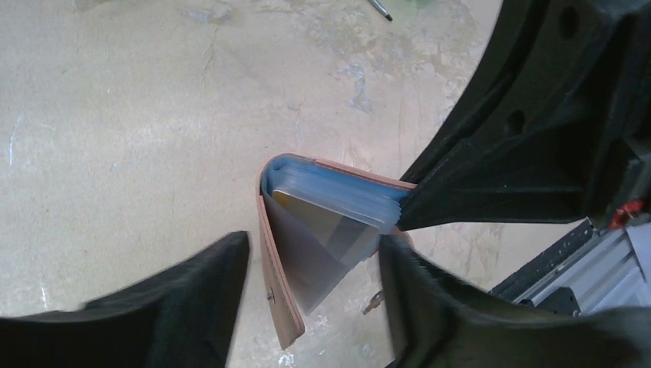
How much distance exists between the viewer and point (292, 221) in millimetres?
152

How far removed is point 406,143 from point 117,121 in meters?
0.273

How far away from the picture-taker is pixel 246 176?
0.282 meters

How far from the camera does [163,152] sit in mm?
256

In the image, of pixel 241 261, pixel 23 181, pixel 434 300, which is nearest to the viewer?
pixel 434 300

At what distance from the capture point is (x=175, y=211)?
252mm

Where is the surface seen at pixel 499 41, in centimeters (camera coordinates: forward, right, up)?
(11.5, 6.0, 5.1)

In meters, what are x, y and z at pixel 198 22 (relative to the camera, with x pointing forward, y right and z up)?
(0.290, -0.116, 0.144)

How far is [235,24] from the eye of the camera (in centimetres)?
30.5

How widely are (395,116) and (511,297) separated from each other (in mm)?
258

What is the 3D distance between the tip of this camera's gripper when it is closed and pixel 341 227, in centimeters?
1.6

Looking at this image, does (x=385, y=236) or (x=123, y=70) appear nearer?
(x=385, y=236)

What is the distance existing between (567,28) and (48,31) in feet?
1.034

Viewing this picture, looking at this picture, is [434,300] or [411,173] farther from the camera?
[411,173]

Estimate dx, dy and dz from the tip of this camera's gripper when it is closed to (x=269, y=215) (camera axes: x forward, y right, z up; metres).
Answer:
(0.002, -0.020, 0.011)

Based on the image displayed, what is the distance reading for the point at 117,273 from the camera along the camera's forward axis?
0.227m

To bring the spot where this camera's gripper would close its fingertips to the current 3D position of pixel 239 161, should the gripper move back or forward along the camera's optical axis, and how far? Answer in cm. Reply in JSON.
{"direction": "forward", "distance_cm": 13.3}

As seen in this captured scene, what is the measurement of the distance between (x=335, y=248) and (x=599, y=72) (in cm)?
12.1

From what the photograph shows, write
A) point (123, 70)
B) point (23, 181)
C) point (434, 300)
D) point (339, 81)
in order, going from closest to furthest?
point (434, 300)
point (23, 181)
point (123, 70)
point (339, 81)

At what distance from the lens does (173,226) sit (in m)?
0.249

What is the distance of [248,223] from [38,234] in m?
0.137

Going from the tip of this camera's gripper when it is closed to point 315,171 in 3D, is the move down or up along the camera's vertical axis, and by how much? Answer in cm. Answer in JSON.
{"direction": "up", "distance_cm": 3.1}

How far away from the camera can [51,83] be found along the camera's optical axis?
0.233 m

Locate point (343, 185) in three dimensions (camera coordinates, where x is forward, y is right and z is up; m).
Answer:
(0.154, 0.006, 0.000)

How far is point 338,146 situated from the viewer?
32.9cm

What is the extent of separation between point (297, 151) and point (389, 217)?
6.65 inches

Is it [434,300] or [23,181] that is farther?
[23,181]
